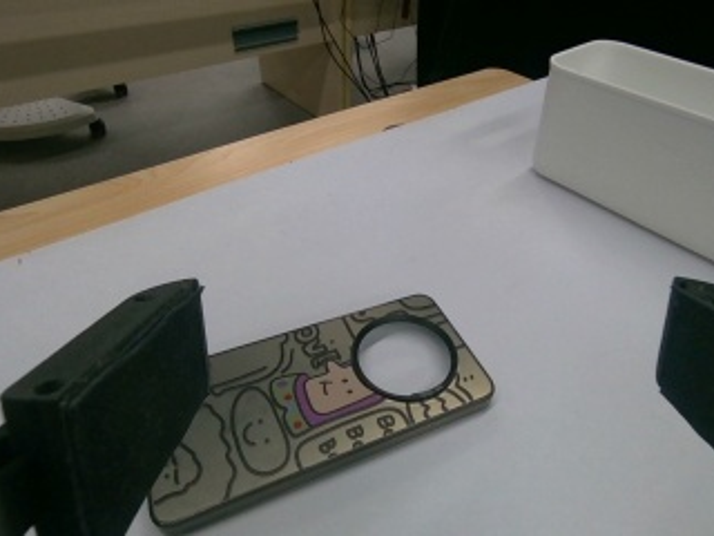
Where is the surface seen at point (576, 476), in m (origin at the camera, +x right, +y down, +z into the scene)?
(0.101, 0.096, 0.216)

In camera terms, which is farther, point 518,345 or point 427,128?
point 427,128

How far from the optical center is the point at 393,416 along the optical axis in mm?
227

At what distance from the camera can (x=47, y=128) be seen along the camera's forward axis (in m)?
1.598

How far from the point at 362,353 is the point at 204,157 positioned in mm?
292

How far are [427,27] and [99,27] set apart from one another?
0.823 m

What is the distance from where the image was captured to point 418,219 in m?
0.363

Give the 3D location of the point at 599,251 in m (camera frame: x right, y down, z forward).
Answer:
(0.174, -0.012, 0.337)

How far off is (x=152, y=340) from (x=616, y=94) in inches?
13.91

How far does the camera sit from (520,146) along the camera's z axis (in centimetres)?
45.0

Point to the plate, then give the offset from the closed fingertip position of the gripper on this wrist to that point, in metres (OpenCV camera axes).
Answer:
(322, 412), offset (-0.031, 0.060, 0.116)

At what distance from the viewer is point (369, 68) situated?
6.209ft

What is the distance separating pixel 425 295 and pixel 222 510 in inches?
6.03

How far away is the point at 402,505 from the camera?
0.208 metres

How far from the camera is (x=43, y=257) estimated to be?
32.6 centimetres

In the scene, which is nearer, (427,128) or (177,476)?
(177,476)

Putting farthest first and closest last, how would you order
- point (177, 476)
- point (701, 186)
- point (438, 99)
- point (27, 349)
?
1. point (438, 99)
2. point (701, 186)
3. point (27, 349)
4. point (177, 476)

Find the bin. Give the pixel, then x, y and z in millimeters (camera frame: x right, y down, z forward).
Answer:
(690, 157), at (219, -73, 305)

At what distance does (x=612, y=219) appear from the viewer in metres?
0.365
